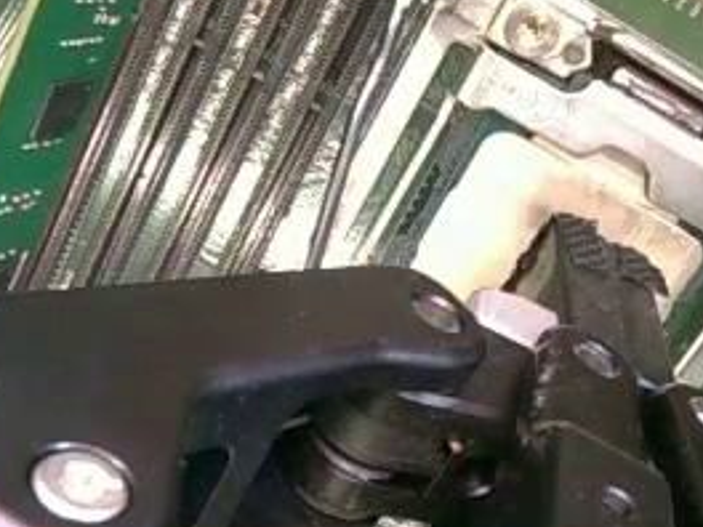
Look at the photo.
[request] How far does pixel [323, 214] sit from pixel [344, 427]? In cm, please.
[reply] 8.3 cm.
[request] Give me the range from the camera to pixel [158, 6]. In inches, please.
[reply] 6.8 in.
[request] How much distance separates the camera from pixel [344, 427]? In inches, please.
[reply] 4.1 in.
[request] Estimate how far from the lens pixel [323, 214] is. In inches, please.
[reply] 7.3 in.
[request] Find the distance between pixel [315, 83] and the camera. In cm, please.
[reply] 17.7 cm.
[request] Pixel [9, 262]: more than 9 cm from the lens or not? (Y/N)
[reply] Y.
